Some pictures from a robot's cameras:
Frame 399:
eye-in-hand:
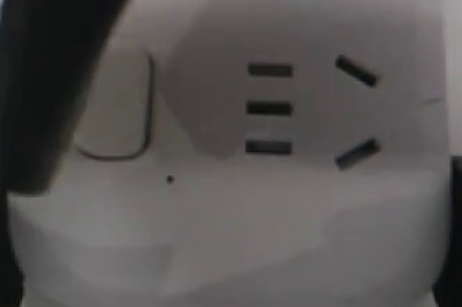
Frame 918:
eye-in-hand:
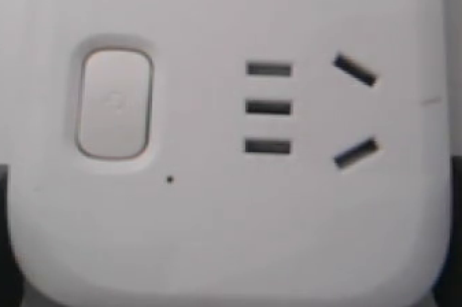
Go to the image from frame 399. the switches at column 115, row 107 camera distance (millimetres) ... 104
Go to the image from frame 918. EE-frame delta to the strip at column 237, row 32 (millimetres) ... right: 1; up: 38; forward: 1
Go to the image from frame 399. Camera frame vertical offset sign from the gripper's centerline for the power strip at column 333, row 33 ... up
